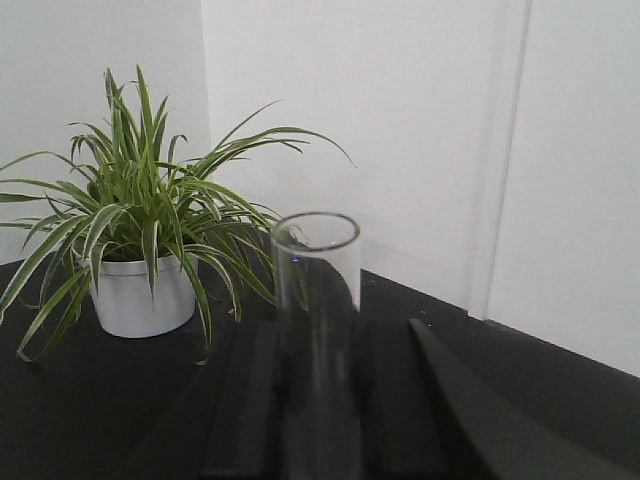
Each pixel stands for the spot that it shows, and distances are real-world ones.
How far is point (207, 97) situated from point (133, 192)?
536mm

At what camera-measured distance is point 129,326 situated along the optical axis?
0.698m

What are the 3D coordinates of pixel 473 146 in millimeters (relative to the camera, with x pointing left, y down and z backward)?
(-228, -117, -738)

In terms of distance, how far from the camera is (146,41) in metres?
1.013

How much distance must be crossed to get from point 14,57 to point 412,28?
673mm

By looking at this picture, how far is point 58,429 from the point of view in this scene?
1.777 ft

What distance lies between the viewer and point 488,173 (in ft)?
2.399

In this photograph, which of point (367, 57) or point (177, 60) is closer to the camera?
point (367, 57)

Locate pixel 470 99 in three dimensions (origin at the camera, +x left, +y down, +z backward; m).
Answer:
(-0.219, -0.183, -0.724)

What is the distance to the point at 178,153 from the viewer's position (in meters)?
1.128

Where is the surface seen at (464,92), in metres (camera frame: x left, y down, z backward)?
(-0.211, -0.195, -0.728)

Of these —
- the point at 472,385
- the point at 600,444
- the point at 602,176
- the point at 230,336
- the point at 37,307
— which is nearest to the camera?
the point at 472,385

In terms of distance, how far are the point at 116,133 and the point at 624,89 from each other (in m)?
0.652

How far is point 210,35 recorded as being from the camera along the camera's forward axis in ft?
3.575

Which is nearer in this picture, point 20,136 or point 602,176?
point 602,176

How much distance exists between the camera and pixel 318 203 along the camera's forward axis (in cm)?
98.3

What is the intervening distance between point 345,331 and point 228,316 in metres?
0.699

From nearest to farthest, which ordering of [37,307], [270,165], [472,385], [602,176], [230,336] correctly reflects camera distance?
[472,385]
[230,336]
[602,176]
[37,307]
[270,165]

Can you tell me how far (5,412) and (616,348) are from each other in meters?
0.761

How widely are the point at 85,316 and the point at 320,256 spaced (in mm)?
771

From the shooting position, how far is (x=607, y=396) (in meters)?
0.623

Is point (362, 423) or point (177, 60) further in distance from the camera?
point (177, 60)

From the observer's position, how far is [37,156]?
3.017 ft
